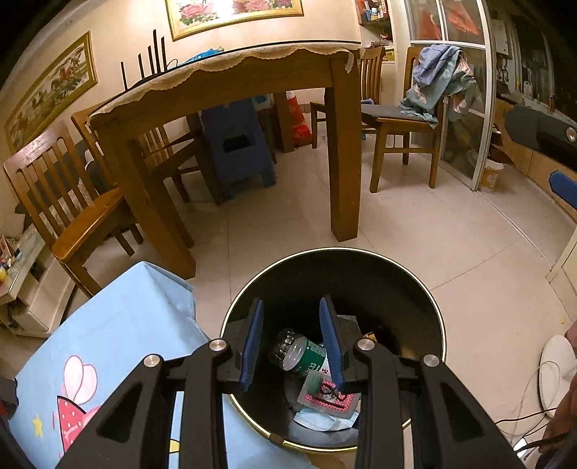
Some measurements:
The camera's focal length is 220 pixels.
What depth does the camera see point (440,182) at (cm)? It's about 119.7 cm away.
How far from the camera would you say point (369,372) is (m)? I'd estimate 0.062 m.
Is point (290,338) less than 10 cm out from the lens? No
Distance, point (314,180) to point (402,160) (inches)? Somewhere around 28.6 in.
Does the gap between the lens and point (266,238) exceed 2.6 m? No
